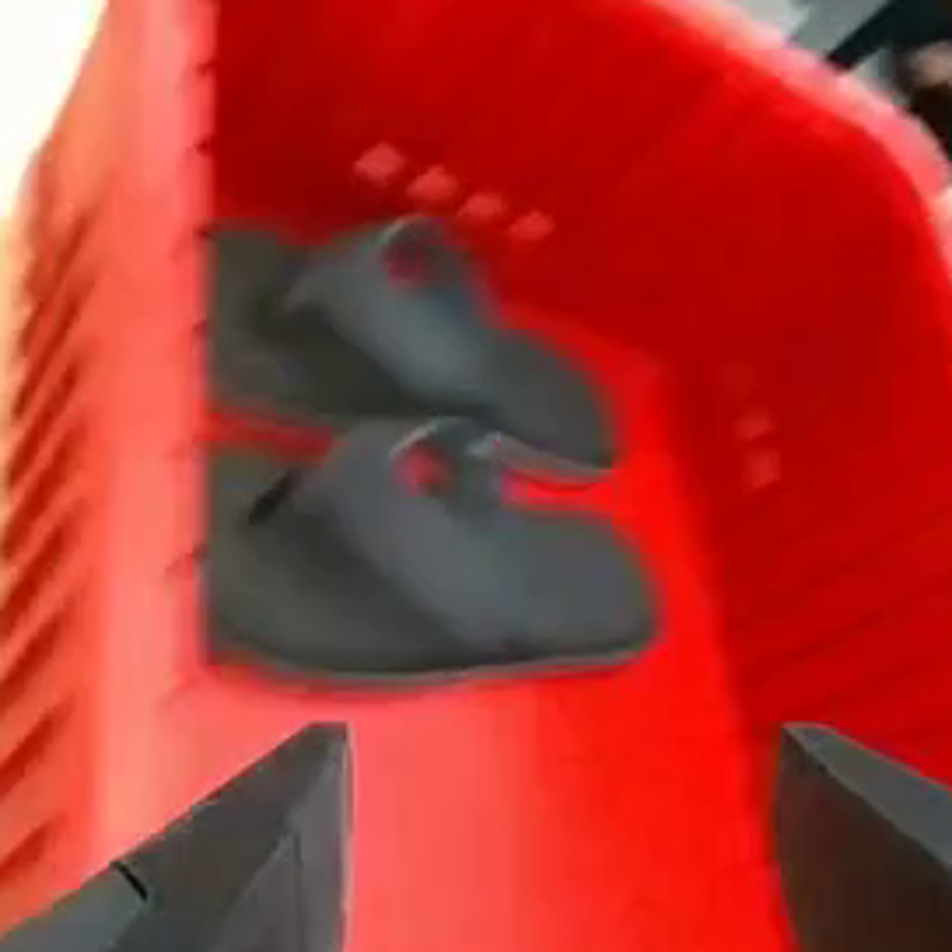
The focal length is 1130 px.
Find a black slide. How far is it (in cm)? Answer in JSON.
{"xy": [386, 582], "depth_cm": 48.1}
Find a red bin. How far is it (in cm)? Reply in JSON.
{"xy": [488, 82], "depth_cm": 53.2}
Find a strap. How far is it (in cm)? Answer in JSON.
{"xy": [386, 292], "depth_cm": 52.3}
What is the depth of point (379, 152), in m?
0.564
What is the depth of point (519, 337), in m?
0.633
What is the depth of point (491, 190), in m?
0.593
